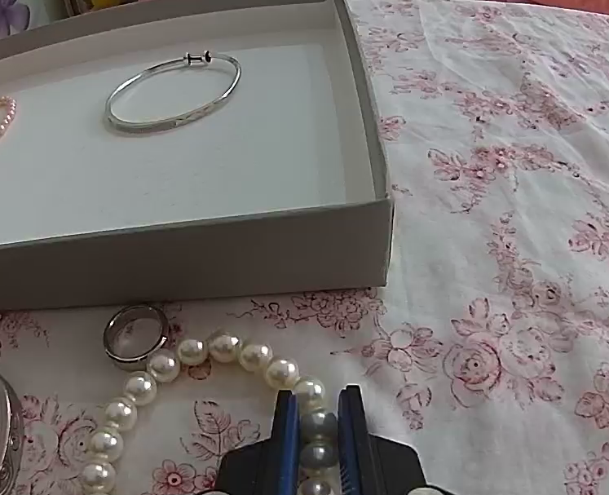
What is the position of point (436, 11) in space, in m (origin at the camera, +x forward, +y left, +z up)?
(0.314, -0.090, 0.165)

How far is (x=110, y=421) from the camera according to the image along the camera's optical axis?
0.425 feet

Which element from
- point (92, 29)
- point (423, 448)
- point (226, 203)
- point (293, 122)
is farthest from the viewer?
point (92, 29)

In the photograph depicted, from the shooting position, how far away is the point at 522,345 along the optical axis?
0.448ft

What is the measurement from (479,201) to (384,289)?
0.184 feet

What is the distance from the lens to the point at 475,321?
0.144m

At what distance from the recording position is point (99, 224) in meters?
0.186

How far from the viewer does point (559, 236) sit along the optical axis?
0.541ft

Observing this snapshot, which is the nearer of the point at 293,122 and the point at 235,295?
the point at 235,295

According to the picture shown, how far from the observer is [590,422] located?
117 millimetres

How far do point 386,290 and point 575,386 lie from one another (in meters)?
0.065

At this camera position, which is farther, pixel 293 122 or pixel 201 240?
pixel 293 122

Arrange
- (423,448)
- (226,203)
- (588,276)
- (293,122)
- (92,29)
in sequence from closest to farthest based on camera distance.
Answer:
1. (423,448)
2. (588,276)
3. (226,203)
4. (293,122)
5. (92,29)

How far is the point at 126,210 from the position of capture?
0.623ft

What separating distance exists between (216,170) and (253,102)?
0.174 ft

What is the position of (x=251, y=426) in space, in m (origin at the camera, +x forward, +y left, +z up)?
(0.128, 0.014, -0.047)

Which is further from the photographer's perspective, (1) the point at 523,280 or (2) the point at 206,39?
(2) the point at 206,39

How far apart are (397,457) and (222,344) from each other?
0.071 m

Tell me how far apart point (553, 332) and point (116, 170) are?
183mm

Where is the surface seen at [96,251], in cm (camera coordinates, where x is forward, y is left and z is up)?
(13.5, 5.9, -0.1)

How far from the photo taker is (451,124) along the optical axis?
0.705ft

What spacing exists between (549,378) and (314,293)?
0.076 m

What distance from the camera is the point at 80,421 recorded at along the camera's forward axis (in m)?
0.131
